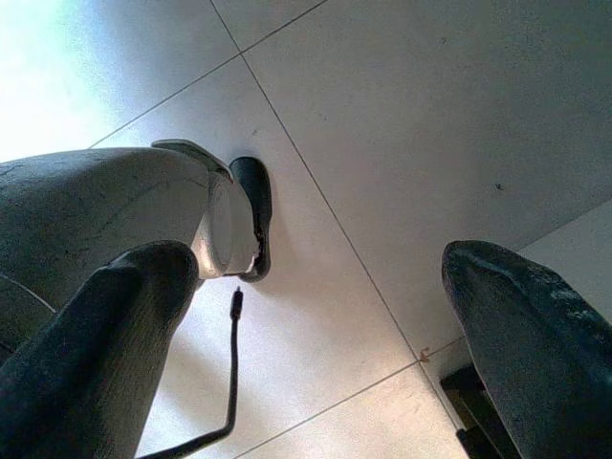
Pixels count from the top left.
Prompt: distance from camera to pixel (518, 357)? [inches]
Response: It's roughly 2.8 in from the lens.

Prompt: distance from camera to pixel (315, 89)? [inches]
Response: It's roughly 22.7 in from the lens.

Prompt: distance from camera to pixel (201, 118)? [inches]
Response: It's roughly 23.1 in from the lens.

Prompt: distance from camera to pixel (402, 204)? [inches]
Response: It's roughly 23.8 in from the lens.

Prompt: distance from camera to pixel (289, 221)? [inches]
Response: It's roughly 24.2 in from the lens.

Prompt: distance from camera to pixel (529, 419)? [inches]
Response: It's roughly 2.8 in from the lens.

